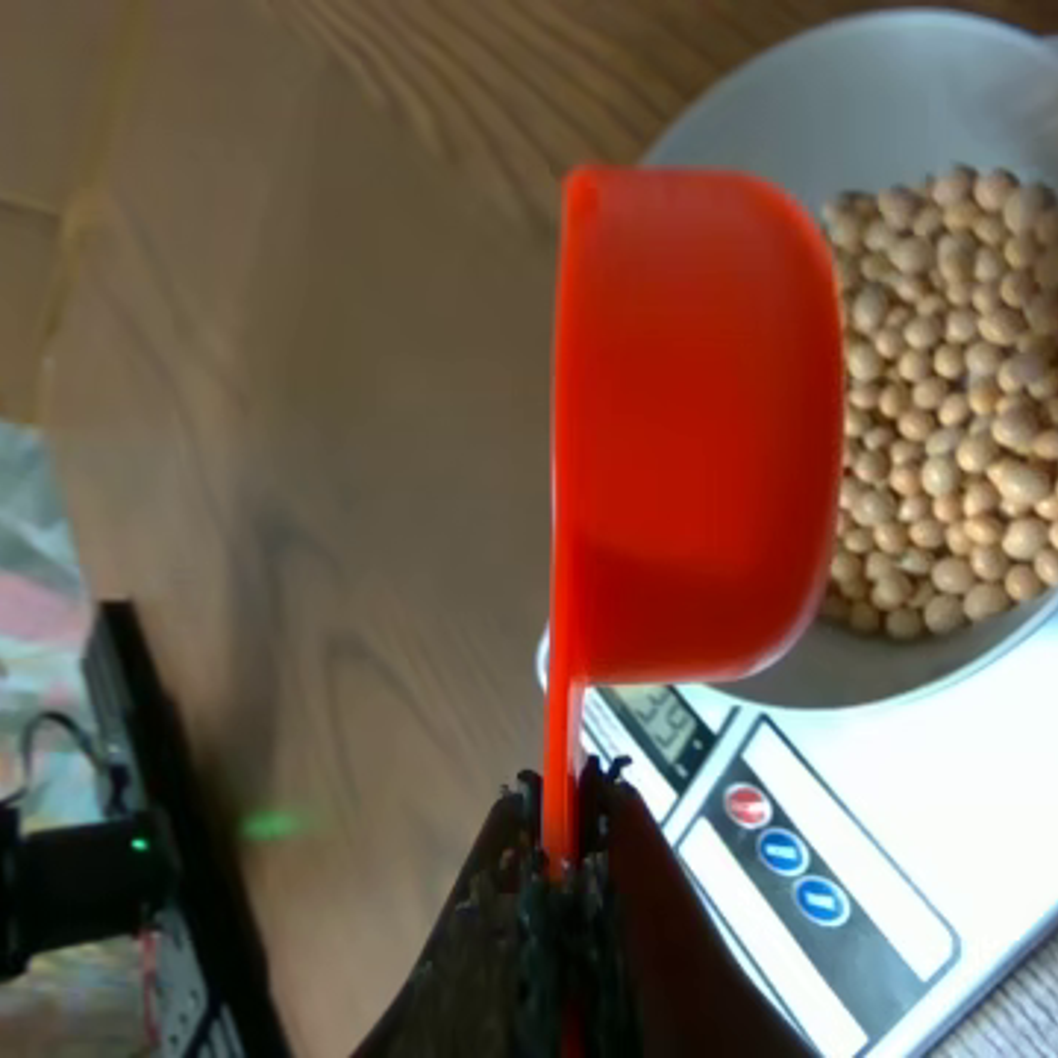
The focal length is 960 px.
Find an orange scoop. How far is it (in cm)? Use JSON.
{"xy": [697, 471], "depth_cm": 9.0}
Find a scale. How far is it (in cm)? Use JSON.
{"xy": [897, 833], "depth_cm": 21.0}
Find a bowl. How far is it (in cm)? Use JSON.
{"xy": [897, 92], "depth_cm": 16.8}
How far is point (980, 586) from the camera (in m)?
0.176
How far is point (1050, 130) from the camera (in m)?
0.153
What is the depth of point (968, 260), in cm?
17.8
